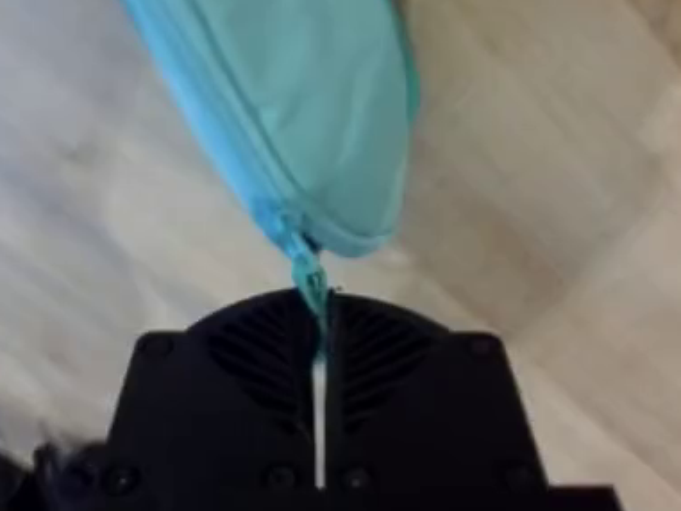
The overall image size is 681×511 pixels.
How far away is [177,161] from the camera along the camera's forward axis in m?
0.296

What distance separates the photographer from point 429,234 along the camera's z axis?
0.310 m

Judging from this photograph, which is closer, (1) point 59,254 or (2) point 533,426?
(1) point 59,254

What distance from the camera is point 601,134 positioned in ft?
0.899

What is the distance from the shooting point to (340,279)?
1.076 ft

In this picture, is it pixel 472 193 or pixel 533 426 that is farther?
pixel 533 426

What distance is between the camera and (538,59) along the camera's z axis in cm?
25.8

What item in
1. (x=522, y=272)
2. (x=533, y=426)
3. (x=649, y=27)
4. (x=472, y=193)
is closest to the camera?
(x=649, y=27)

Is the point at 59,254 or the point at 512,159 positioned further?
the point at 59,254

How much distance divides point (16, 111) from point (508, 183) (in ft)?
0.727

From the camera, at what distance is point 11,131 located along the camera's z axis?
0.962 ft

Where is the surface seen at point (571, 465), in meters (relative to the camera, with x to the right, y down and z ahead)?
(0.137, 0.126, 0.399)

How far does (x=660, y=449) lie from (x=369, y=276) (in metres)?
0.205

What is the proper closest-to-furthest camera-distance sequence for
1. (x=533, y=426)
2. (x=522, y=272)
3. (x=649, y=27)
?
(x=649, y=27)
(x=522, y=272)
(x=533, y=426)

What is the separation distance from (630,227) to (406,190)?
0.101 m

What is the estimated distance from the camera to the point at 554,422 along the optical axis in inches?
14.88

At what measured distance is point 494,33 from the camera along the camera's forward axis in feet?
0.829

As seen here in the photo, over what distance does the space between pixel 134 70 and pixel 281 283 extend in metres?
0.125

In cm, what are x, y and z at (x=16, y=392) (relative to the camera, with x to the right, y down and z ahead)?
(-20.3, 8.6, 40.3)

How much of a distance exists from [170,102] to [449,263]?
14.9 cm

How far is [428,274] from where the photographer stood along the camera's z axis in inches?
12.73

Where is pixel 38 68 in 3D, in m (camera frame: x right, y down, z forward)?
(-0.130, -0.080, 0.274)

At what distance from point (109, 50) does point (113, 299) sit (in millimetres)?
139
